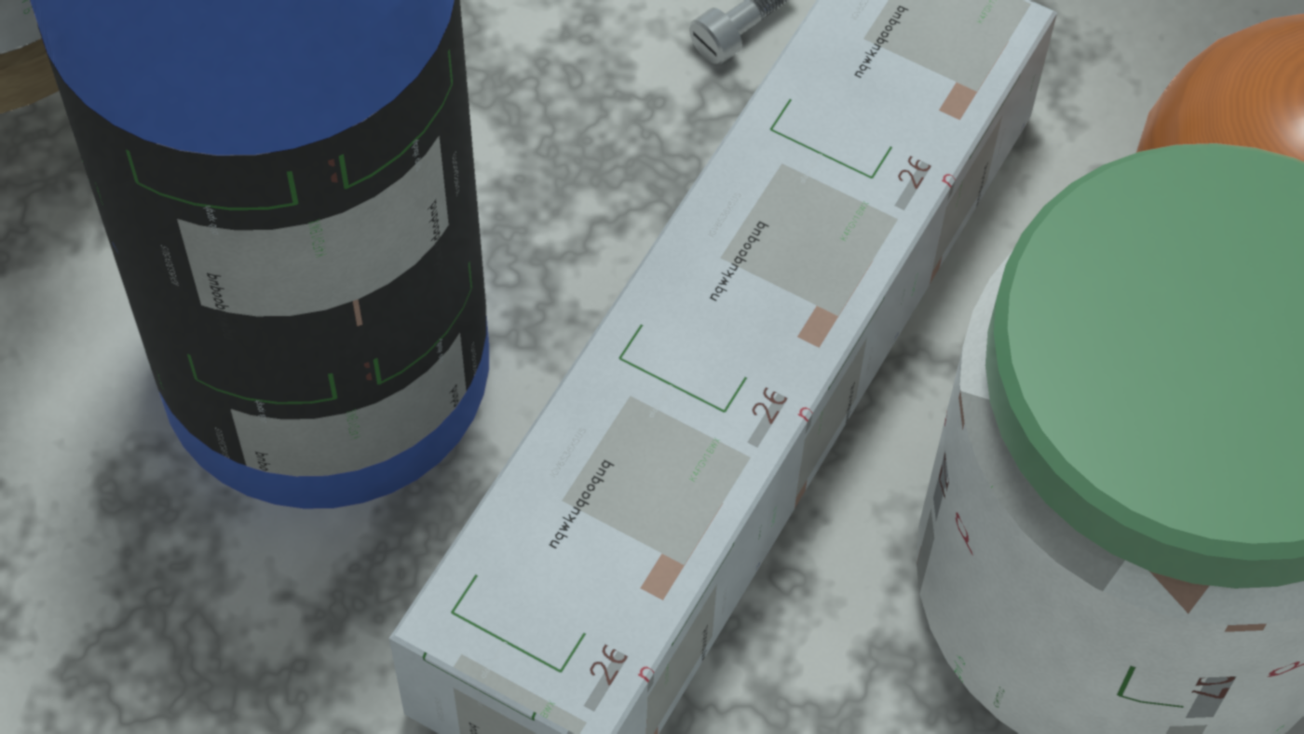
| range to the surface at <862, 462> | 518 millimeters. |
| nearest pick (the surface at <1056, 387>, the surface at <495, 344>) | The surface at <1056, 387>. |
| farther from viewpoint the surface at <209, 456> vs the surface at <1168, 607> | The surface at <209, 456>. |
